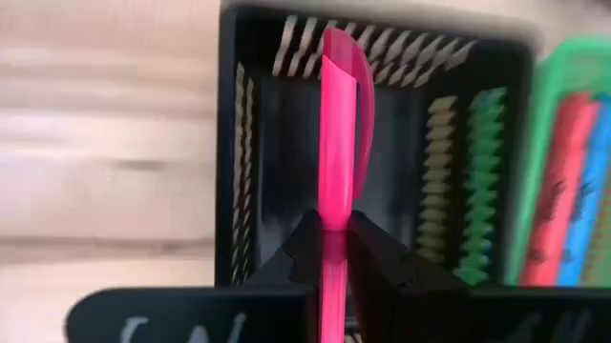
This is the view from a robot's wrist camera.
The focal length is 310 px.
### How far does the pink marker at (340, 124) lie from the point of view of this shot?
0.097 m

### Estimate the distance between the camera and the surface at (301, 236).
0.083 m

### Check whether the distance from the camera to the black bin at (229, 143) exceeds 0.2 m.
no

### Work out how far the surface at (583, 72) is from the camera's viewpoint.
0.128 m

### Tell me whether the surface at (28, 259) is closer to the camera than the surface at (564, 98).
yes

### depth of the surface at (424, 89)
0.153 m

### Tell which is farther away: the surface at (346, 220) or the surface at (294, 253).
the surface at (346, 220)

